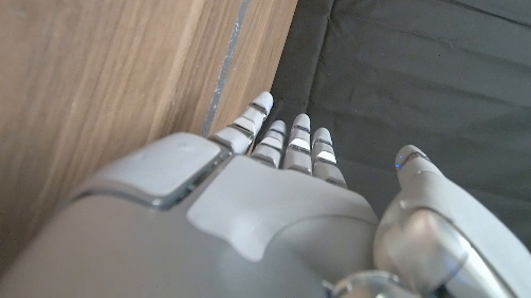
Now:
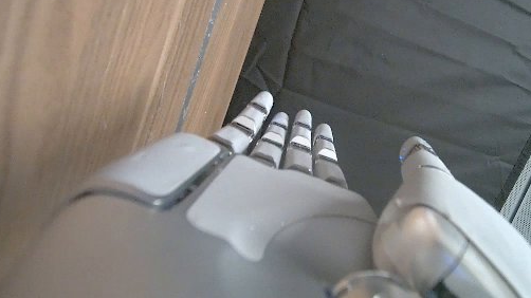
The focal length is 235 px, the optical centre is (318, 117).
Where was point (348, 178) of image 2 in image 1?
hidden
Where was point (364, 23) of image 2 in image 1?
[386, 70]
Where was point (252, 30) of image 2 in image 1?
[267, 90]
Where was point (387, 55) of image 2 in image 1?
[416, 101]
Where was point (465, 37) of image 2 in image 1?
[504, 73]
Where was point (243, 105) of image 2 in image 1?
hidden
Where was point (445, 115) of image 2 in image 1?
[495, 164]
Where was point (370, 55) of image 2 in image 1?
[397, 103]
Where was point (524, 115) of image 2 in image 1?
out of view
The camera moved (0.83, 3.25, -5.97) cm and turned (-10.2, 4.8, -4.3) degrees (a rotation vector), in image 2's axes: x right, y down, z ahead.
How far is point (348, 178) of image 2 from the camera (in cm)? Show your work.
Match in image 1: hidden, so can't triangulate
Depth by eye ≈ 66.9 cm
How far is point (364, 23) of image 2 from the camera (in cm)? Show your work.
Match in image 1: (386, 70)
Lens distortion: small, but non-square pixels can throw off triangulation
Depth by eye ≈ 58.1 cm
